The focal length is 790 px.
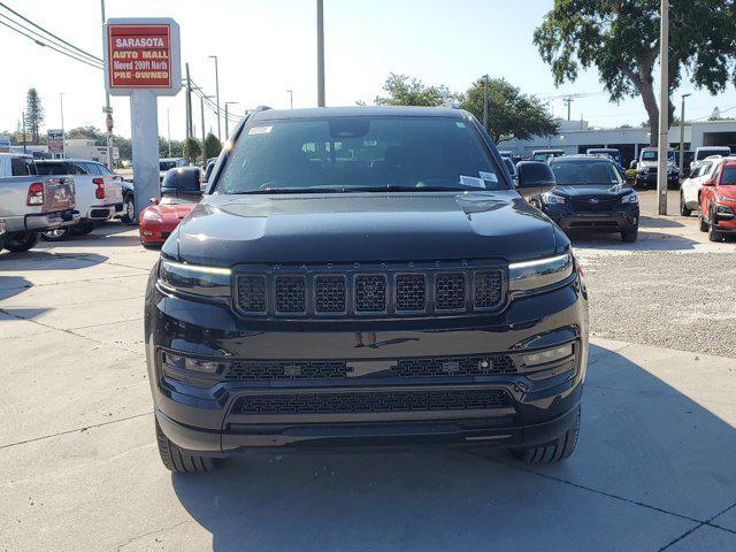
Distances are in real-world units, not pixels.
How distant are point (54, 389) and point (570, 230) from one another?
1227cm

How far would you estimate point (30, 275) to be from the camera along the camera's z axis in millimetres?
11906

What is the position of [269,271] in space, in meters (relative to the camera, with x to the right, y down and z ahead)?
(-0.38, -0.02, 3.05)

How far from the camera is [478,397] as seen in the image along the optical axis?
3055mm

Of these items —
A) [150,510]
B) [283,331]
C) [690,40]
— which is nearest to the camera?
[283,331]

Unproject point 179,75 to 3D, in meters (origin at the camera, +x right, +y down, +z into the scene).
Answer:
(-5.31, -5.67, 22.20)

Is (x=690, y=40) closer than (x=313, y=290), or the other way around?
(x=313, y=290)

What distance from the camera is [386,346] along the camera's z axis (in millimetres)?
3010

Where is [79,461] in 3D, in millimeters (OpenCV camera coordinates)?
(-1540, 993, 4199)

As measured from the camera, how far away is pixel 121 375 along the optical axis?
588cm

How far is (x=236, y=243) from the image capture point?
315 cm

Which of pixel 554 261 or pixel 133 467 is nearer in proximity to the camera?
pixel 554 261

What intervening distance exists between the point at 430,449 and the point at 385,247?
81 centimetres

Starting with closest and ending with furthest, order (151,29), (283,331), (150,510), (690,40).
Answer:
(283,331) < (150,510) < (151,29) < (690,40)

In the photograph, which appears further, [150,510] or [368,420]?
[150,510]

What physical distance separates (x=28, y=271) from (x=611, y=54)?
36.8 m

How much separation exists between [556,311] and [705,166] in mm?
17183

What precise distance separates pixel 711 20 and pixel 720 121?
27972 millimetres

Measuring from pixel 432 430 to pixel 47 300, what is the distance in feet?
25.1

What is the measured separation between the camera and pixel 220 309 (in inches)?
121

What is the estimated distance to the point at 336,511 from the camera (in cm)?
352

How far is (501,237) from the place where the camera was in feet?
10.4

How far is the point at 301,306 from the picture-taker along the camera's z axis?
305 cm
